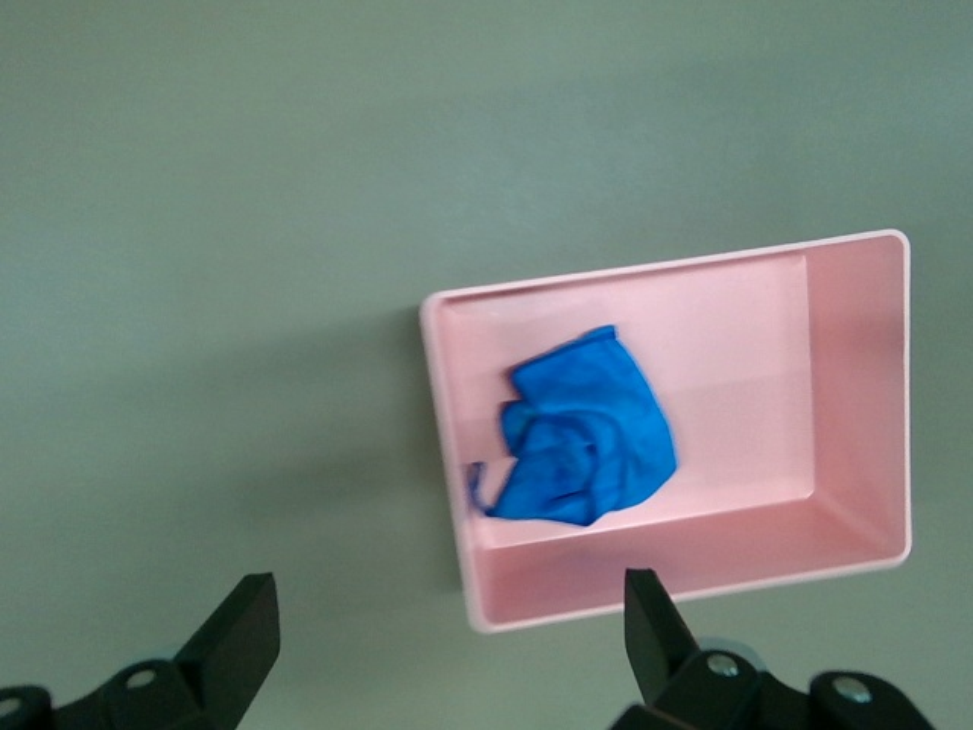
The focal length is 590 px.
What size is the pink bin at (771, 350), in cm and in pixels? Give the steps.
True size ≈ 32.5 cm
Edge pixels: (444, 465), (907, 398)
Size in pixels = sqrt((907 - 444)^2 + (465 - 398)^2) = 468 px
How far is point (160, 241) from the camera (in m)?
0.453
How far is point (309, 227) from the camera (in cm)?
45.7
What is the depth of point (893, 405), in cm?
41.2
